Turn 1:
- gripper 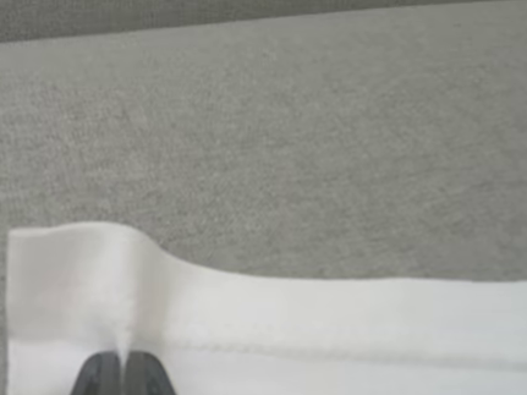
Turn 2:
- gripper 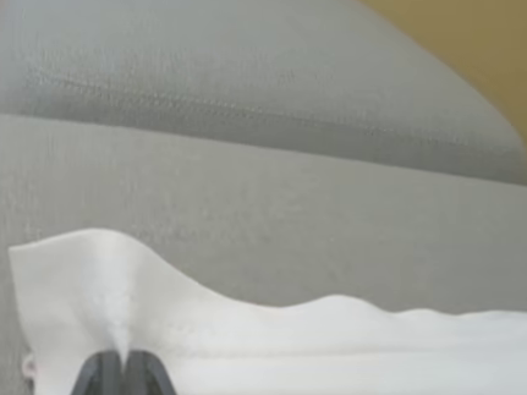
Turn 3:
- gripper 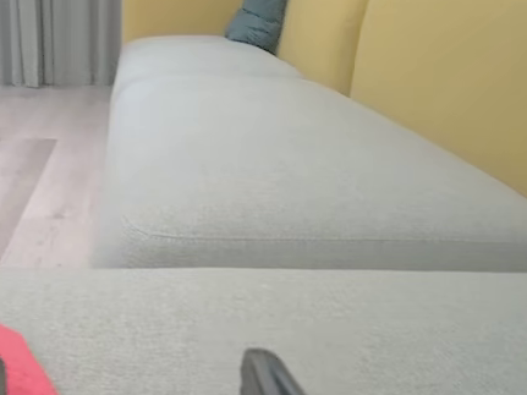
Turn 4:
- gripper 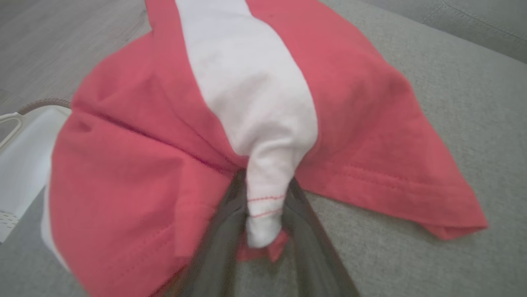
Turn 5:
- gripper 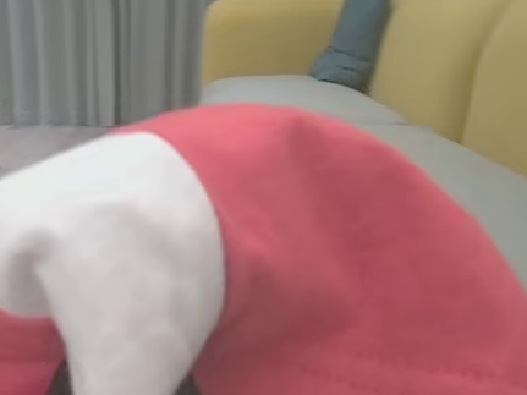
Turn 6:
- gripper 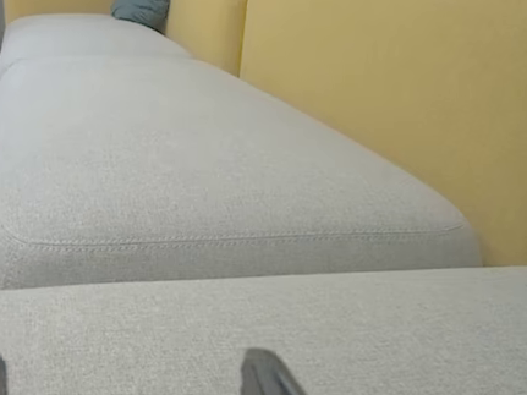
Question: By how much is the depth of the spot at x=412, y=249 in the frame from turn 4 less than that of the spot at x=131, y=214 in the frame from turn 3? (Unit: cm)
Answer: 62.9 cm.

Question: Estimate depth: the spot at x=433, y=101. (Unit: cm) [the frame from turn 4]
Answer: ~12.8 cm.

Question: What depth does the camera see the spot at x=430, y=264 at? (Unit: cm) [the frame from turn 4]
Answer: ~8.6 cm.

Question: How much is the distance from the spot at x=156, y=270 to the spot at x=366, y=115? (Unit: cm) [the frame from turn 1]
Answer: ~7.2 cm.

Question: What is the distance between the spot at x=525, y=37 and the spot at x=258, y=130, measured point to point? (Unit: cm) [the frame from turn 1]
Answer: ~11.2 cm.

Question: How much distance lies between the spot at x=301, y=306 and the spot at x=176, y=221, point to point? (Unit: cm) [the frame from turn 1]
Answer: ~3.1 cm.

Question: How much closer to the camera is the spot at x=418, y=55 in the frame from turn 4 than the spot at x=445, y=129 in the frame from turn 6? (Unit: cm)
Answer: 72.7 cm.

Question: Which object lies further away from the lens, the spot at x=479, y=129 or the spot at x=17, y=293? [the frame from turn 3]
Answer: The spot at x=479, y=129.

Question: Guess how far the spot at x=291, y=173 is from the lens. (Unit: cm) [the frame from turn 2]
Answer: ~36.0 cm.

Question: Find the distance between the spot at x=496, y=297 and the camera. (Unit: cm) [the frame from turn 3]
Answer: ~48.7 cm.

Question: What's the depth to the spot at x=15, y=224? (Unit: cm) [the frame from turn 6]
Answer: ~58.0 cm.

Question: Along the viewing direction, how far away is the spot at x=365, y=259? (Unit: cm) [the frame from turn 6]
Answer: ~66.8 cm.

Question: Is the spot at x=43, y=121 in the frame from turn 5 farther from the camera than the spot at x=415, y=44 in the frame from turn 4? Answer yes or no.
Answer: Yes.

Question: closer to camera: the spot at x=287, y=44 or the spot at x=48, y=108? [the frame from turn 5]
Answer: The spot at x=287, y=44.

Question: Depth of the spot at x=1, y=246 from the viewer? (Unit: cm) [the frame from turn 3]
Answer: ~137.6 cm.

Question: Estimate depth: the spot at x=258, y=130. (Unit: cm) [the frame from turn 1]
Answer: ~15.2 cm.

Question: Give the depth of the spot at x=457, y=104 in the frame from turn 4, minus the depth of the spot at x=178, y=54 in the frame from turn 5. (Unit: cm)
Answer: -360.6 cm.

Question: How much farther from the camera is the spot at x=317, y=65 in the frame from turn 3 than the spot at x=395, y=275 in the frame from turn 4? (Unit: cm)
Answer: 192.4 cm.

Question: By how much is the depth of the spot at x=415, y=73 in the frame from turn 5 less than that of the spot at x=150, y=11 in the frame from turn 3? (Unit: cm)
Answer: 86.1 cm.

